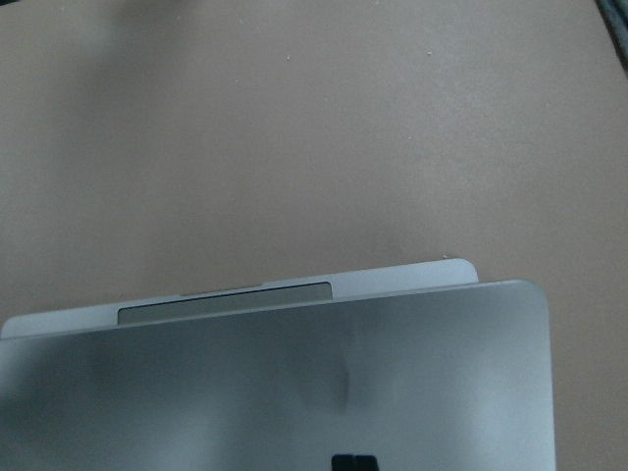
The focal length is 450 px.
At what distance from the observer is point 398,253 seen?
308mm

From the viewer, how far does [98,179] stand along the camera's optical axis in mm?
365

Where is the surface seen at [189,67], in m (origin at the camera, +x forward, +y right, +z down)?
(0.382, -0.105, -0.141)

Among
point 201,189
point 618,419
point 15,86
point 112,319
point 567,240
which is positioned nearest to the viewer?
point 618,419

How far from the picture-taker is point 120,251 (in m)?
0.34

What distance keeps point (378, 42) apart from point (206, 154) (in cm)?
16.2

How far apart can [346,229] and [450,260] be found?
0.241 feet

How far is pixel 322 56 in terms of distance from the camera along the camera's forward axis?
0.36m

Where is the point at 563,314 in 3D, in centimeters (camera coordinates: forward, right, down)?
(28.3, 15.6, 5.0)

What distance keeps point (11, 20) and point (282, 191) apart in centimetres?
33.4

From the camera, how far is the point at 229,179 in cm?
34.6

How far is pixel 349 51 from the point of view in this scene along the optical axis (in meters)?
0.36

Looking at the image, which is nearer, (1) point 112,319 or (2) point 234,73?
(1) point 112,319

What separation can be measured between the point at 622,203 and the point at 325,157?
0.662 ft

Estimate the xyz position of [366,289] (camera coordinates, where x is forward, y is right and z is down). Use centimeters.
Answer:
(30.1, 3.5, 3.7)

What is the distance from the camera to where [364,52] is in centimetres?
35.9

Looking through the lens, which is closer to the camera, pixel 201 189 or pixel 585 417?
pixel 585 417

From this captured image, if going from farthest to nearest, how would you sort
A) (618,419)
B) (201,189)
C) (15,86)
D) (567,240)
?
(15,86)
(201,189)
(567,240)
(618,419)

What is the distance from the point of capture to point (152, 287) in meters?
0.33

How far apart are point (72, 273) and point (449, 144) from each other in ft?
0.98

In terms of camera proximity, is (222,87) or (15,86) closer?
(222,87)

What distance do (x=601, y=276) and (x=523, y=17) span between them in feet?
0.66

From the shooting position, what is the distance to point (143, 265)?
13.27 inches
